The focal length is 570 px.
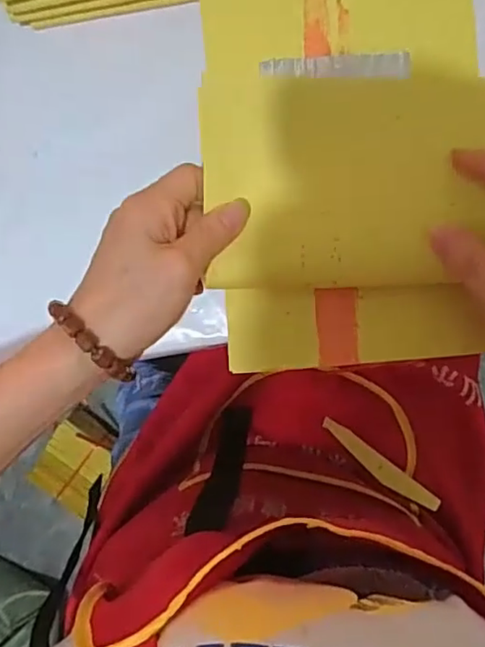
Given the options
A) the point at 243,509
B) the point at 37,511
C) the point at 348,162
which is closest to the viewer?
the point at 348,162

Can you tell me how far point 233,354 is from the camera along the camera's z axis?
333mm

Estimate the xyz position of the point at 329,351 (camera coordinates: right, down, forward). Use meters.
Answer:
(0.051, 0.016, 0.327)

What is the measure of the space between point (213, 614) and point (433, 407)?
0.321m

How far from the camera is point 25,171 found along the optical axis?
0.427m

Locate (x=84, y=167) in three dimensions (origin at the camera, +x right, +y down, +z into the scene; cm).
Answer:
(-12.4, -12.4, 45.7)

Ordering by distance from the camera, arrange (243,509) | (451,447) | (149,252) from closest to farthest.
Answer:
(149,252), (243,509), (451,447)

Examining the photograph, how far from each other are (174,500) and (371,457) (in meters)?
0.168

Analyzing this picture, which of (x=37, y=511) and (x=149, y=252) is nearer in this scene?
(x=149, y=252)

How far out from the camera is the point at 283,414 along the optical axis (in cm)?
51.6

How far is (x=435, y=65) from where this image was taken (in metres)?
0.312

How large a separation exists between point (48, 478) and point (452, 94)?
3.769 feet

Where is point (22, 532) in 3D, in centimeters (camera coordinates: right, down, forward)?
(-48.2, 45.9, 132.2)

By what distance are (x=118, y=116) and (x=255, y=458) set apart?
0.309 metres

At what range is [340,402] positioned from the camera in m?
0.502

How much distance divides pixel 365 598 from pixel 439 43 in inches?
11.41

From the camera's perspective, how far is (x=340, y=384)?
506mm

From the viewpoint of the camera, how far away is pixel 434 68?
312 millimetres

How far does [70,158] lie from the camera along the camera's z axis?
44.9cm

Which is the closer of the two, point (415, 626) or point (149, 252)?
point (415, 626)

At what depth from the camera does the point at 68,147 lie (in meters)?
0.447

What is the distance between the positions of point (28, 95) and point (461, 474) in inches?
18.24

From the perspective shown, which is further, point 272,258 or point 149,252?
point 272,258
